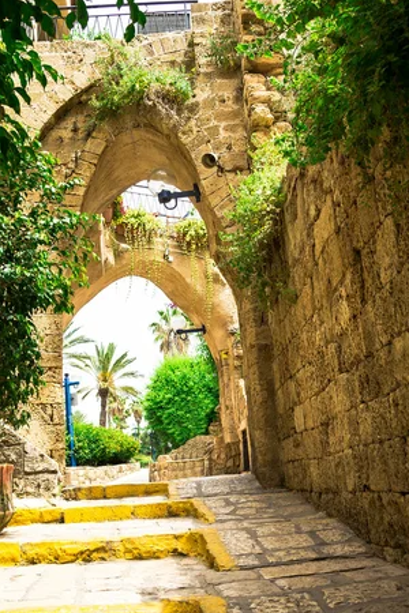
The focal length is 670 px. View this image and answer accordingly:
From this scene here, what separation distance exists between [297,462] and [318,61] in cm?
356

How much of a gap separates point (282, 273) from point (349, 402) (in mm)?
1968

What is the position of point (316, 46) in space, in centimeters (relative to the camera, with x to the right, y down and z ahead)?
(47, -109, 283)

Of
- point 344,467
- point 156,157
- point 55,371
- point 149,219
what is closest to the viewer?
point 344,467

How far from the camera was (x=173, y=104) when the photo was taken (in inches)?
331

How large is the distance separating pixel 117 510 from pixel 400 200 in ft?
12.4

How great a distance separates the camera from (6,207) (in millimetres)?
5500

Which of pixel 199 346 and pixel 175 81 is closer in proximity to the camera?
pixel 175 81

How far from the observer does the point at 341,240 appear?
12.0 feet

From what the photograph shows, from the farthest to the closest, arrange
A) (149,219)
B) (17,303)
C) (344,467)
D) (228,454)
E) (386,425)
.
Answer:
(149,219) → (228,454) → (17,303) → (344,467) → (386,425)

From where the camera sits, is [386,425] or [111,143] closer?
[386,425]

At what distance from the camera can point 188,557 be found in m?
4.04

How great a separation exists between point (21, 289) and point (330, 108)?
130 inches

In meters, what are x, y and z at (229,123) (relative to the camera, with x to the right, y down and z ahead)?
(0.31, -2.27, 8.28)

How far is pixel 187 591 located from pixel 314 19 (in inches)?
106

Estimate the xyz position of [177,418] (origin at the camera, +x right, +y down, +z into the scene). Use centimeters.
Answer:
(-97, 410, 2420)

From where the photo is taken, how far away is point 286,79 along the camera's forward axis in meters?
3.26

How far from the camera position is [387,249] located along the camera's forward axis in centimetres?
294

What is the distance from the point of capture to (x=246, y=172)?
8.05 metres

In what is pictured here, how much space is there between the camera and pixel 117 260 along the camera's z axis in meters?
14.8

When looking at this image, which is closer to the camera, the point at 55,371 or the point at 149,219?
the point at 55,371

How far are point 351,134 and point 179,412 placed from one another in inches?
872

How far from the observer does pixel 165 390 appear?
24551mm
